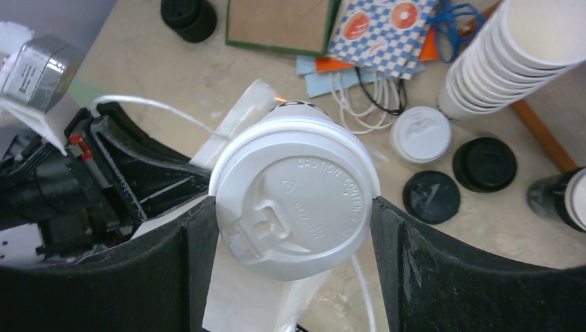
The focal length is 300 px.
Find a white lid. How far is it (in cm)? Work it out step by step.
Location: (420, 133)
Endpoints: (400, 155), (442, 113)
Size in the image = √((442 - 400)² + (155 - 113)²) = 59 px
True size ≈ 9.1 cm
Distance = focal length · true size / size in the image = 300 · 9.1 / 59 = 46.3 cm
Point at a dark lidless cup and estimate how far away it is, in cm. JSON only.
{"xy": [563, 197], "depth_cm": 37.6}
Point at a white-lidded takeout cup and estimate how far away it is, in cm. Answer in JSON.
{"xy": [298, 194], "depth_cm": 14.4}
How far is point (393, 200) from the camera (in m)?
0.517
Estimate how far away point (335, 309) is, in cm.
52.1
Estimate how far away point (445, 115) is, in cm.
48.5
